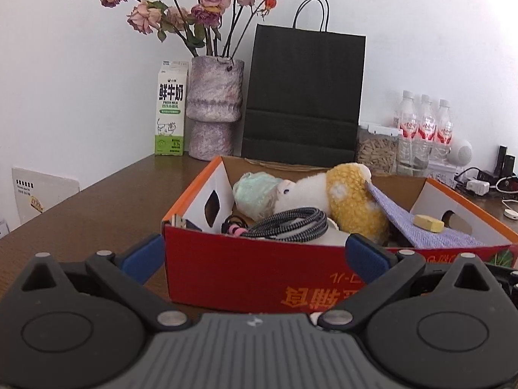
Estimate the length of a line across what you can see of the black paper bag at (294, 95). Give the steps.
Physical size ≈ 24.8 cm
Opposite edges: (248, 91), (359, 102)
Size in pixels = √((359 - 248)² + (102 - 91)²) = 112 px
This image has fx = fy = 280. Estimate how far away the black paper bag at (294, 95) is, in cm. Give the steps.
Distance = focal length · physical size / size in pixels = 280 · 24.8 / 112 = 62.0 cm
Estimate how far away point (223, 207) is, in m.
0.343
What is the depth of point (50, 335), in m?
0.042
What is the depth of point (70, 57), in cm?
73.4
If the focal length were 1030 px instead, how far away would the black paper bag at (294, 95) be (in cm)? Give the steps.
Distance = focal length · physical size / size in pixels = 1030 · 24.8 / 112 = 228.1 cm
